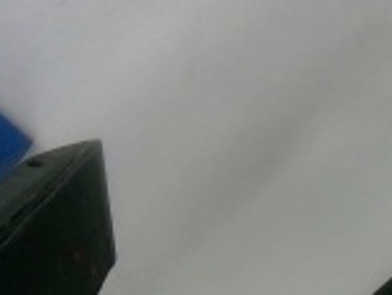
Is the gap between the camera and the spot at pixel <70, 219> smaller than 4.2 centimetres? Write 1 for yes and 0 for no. 0
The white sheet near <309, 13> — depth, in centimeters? 20.6 centimetres
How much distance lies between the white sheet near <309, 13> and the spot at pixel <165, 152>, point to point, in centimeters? 7.9 centimetres
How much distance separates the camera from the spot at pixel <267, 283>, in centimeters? 23.7 centimetres
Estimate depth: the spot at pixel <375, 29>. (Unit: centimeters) 20.4 centimetres
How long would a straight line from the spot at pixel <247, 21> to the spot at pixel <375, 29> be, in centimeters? 4.9 centimetres
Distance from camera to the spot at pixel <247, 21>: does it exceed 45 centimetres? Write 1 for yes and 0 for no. 0
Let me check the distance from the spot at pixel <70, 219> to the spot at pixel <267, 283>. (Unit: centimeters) 16.8 centimetres
